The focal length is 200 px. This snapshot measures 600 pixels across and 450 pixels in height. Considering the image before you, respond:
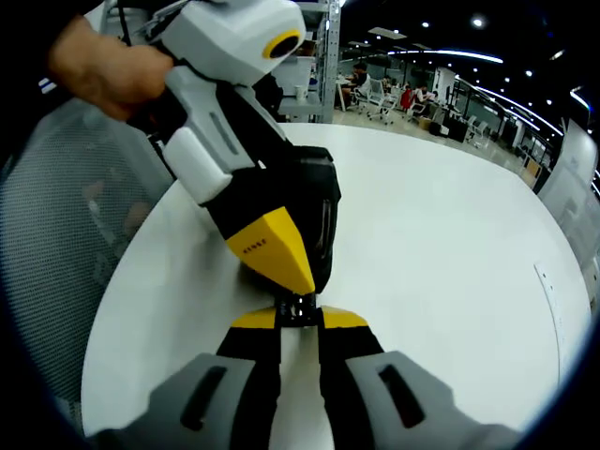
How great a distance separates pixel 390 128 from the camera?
2903mm

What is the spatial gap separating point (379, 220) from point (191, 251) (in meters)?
0.192

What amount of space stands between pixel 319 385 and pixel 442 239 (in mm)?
193

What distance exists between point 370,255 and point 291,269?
0.102 m

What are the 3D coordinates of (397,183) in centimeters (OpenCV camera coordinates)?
(13.8, -6.2, 26.2)

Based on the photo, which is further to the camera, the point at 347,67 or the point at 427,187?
the point at 347,67

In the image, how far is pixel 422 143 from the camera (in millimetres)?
430

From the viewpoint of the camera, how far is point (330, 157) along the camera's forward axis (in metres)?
0.121

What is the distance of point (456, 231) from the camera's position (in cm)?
19.5

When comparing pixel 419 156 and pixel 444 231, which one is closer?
pixel 444 231

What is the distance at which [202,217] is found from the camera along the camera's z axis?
19.7 cm

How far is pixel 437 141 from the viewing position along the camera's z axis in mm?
2789

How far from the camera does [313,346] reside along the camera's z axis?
11.3 cm

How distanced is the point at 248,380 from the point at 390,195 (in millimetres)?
247

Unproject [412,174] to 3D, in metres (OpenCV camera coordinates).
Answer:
(0.184, -0.085, 0.287)

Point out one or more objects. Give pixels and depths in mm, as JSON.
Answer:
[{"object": "case", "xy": [299, 307], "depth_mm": 120}]

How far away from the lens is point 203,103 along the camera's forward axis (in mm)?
70

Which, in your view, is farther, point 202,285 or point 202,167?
point 202,285
